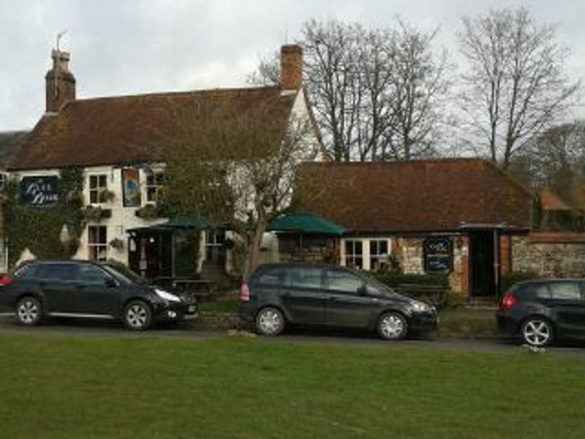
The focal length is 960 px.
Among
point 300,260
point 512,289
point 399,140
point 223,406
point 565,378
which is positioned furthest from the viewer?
point 399,140

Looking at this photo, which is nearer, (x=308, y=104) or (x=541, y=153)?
(x=308, y=104)

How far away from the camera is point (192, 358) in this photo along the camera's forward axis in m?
14.4

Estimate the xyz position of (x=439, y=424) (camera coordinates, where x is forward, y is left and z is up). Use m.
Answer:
(9.74, -1.50, -2.08)

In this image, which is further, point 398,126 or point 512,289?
point 398,126

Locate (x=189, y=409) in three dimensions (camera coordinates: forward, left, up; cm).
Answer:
(1000, 108, -198)

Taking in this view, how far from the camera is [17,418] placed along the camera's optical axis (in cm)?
920

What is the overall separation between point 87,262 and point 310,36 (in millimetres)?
31072

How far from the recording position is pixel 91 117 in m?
37.5

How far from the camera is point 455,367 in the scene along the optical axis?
14445 millimetres

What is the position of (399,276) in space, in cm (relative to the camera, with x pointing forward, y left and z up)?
(2839, -318, -168)

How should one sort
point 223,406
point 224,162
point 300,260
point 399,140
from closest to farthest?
point 223,406, point 224,162, point 300,260, point 399,140

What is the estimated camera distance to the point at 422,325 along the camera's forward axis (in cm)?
2075

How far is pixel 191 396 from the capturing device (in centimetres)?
1091

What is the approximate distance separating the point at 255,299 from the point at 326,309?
1.60 m

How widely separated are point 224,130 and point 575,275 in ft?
38.3

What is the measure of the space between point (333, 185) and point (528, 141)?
21.2 m

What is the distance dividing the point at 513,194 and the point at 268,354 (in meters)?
17.6

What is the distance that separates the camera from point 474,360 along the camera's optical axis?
15484mm

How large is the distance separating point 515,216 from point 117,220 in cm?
1382

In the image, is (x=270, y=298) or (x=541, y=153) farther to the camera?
(x=541, y=153)

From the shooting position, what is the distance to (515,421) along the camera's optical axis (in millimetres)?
10047

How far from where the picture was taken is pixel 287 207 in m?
26.5
